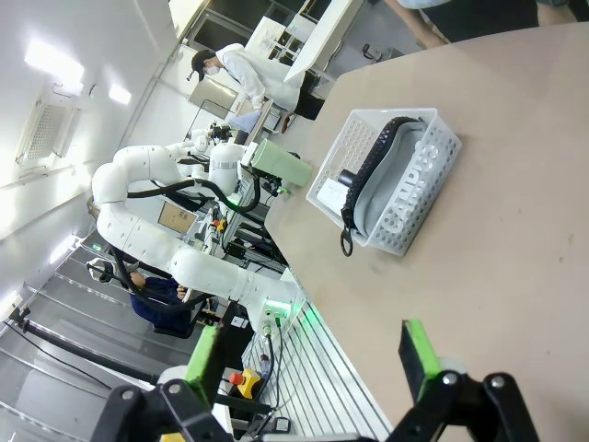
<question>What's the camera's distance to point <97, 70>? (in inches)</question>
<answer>107in</answer>
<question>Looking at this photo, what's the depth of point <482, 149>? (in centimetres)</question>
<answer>40cm</answer>
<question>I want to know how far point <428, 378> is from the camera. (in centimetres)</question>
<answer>11cm</answer>
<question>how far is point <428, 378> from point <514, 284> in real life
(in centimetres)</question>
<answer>25cm</answer>
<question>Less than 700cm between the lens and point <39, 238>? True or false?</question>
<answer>true</answer>
